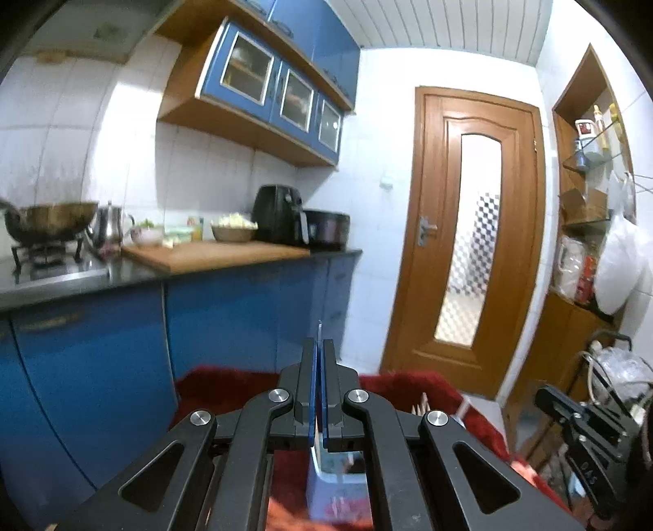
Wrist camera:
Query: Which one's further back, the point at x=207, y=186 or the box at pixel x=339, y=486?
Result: the point at x=207, y=186
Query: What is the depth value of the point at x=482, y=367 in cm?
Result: 128.9 centimetres
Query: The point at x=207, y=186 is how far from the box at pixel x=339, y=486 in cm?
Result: 122.4 centimetres
